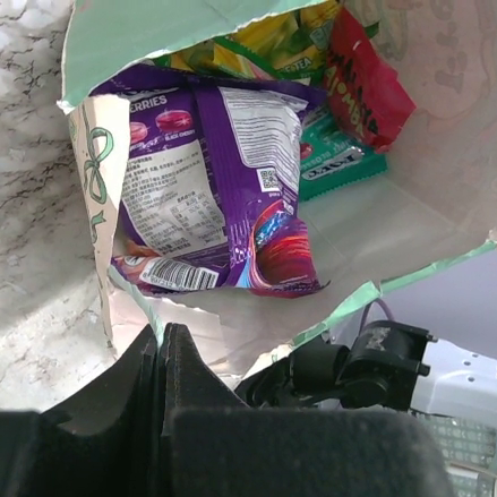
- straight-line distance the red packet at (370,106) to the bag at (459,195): 7.0 cm
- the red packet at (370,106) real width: 3.9 cm
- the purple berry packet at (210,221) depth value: 21.5 cm
